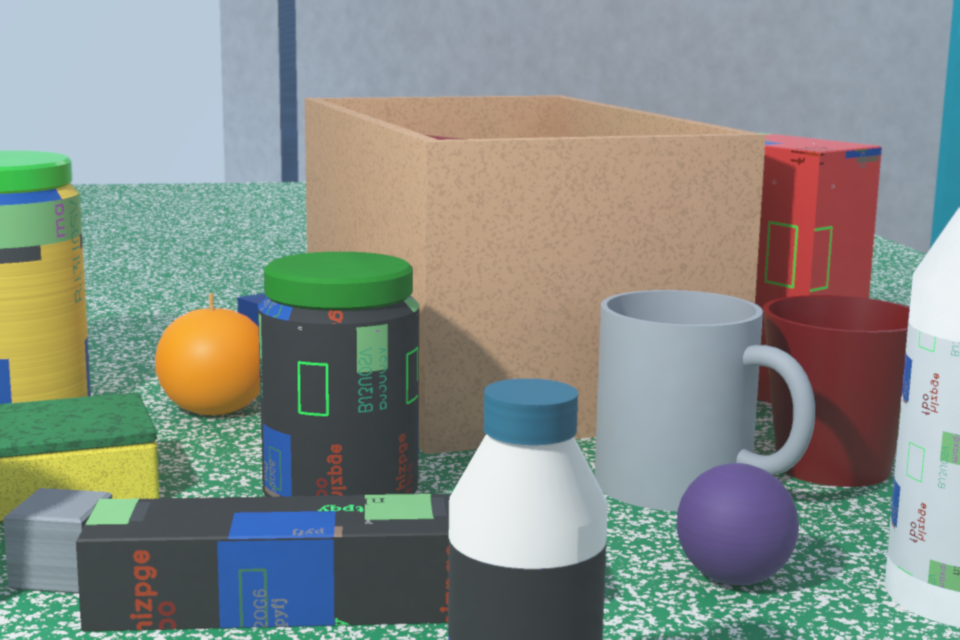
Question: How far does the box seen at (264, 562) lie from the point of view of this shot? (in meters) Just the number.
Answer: 0.527

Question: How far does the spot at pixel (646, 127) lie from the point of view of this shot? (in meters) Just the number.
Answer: 0.883

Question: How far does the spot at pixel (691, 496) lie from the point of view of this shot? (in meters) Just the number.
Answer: 0.570

